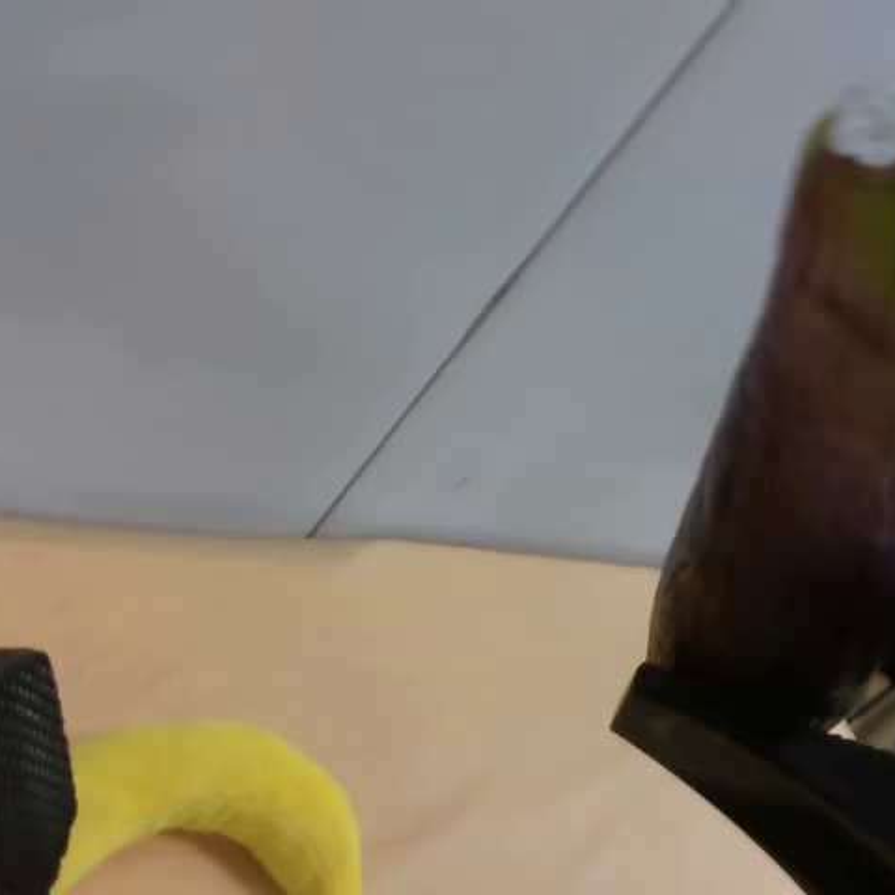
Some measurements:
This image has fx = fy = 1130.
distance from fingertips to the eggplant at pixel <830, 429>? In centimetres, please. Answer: The fingertips are 6.7 centimetres from the eggplant at pixel <830, 429>.
